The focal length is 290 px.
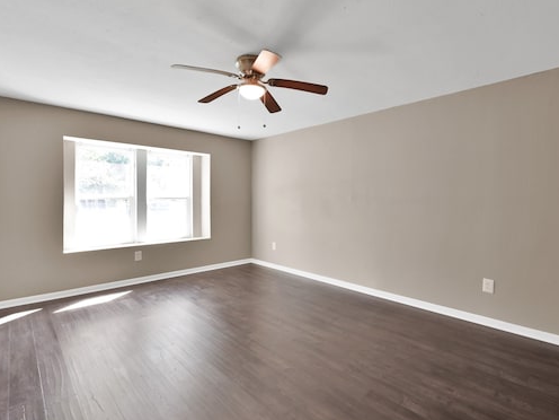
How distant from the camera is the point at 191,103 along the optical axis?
3.41 meters

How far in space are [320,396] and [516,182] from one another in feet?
8.31

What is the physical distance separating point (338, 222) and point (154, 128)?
3.10m

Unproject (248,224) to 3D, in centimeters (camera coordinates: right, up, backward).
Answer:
(-59, -26, -567)

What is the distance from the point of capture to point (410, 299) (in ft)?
11.0

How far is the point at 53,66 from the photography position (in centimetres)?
252

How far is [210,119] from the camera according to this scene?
4079 mm

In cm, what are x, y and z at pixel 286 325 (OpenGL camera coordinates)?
(8, -114, -288)

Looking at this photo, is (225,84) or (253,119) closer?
(225,84)

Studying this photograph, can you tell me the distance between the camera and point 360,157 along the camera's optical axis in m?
3.86

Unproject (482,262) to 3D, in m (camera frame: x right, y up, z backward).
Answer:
(2.04, -0.52, -2.78)

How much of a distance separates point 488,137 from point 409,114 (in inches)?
35.1

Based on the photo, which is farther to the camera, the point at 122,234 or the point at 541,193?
the point at 122,234

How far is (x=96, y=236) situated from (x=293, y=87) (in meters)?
3.64

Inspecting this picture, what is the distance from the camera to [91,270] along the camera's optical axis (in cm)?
401

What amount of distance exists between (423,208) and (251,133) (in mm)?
3055

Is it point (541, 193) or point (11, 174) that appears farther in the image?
point (11, 174)

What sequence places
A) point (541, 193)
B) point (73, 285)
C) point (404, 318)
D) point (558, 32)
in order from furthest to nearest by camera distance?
point (73, 285) > point (404, 318) > point (541, 193) > point (558, 32)

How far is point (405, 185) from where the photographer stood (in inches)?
133

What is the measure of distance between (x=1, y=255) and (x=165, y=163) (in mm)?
2312

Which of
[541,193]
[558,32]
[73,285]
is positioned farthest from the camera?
[73,285]

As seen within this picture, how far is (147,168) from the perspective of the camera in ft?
15.0

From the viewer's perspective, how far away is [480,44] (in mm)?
2008
